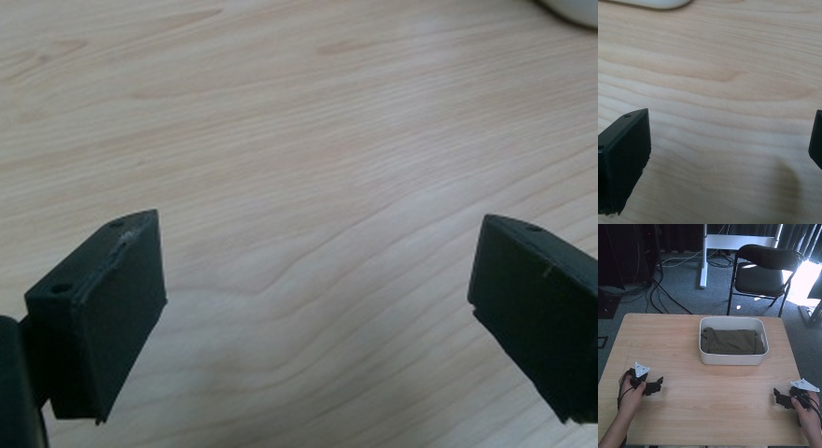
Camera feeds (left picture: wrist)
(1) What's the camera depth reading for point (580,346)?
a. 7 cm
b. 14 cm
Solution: a
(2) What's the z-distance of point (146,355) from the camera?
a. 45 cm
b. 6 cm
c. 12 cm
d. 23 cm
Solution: c
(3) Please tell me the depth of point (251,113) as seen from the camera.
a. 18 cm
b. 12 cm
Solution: a
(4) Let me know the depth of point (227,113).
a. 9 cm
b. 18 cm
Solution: b
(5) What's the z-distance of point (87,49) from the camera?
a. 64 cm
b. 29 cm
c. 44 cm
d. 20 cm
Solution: d
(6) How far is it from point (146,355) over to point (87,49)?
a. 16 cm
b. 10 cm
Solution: a
